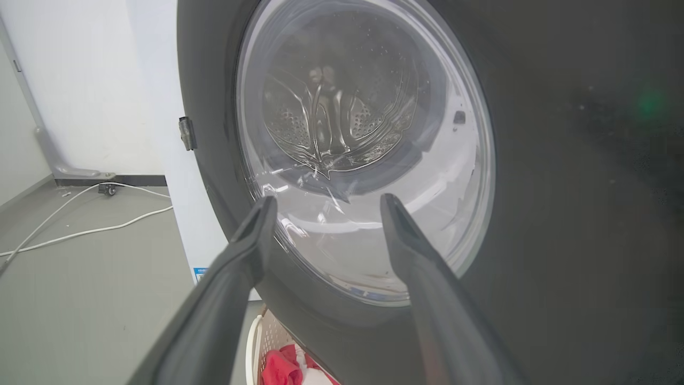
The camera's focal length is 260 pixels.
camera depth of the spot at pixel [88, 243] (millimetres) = 779
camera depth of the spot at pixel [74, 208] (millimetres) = 905
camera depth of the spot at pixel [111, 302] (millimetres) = 617
